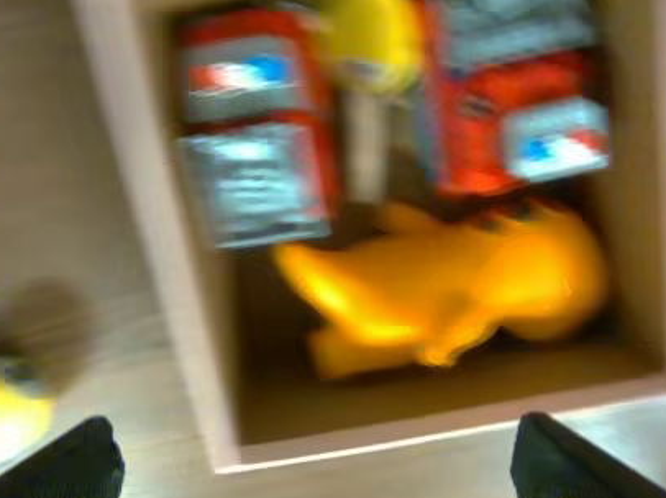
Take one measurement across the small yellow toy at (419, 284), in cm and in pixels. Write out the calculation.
True size: about 12.9 cm
Opposite edges: (320, 310), (597, 239)
Apparent size = sqrt((597 - 320)^2 + (310 - 239)^2) = 286 px
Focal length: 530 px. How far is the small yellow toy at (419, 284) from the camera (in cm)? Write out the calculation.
Distance = focal length * true size / apparent size = 530 * 12.9 / 286 = 23.9 cm
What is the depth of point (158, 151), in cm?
18.8
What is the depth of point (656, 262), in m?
0.20
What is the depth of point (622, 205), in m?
0.22
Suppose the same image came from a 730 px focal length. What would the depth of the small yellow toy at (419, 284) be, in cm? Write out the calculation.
Distance = focal length * true size / apparent size = 730 * 12.9 / 286 = 32.9 cm
